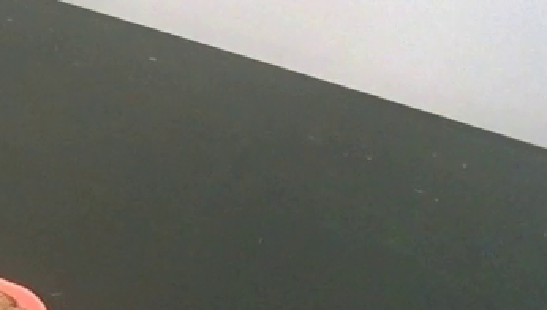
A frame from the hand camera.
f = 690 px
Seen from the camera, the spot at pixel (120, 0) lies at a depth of 66.6 centimeters.
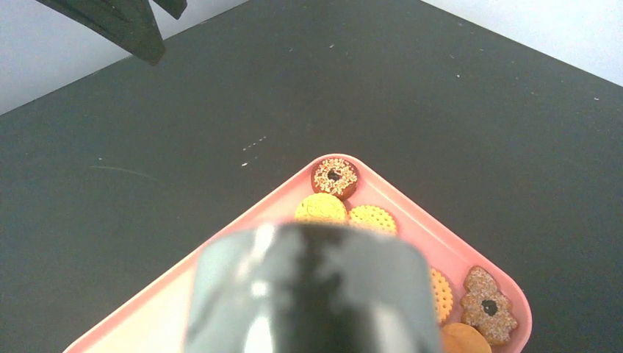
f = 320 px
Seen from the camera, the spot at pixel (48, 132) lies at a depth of 37.7 centimeters.
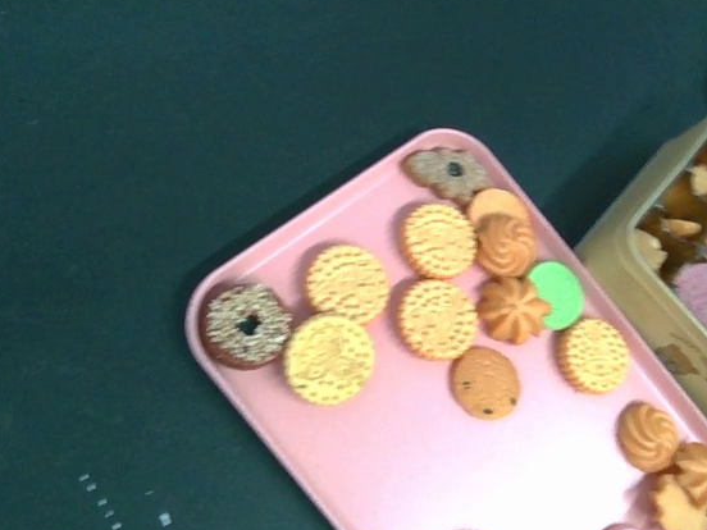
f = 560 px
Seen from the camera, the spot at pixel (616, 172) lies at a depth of 40.1 centimeters.
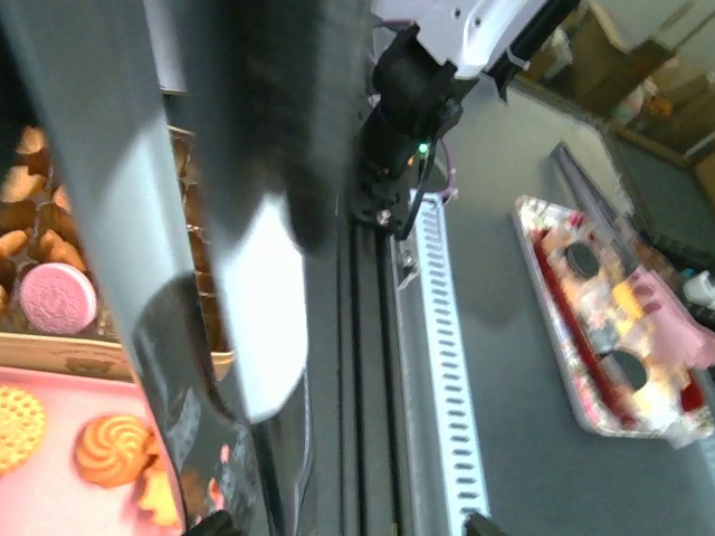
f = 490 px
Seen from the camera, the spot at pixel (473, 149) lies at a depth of 65.3 centimeters.
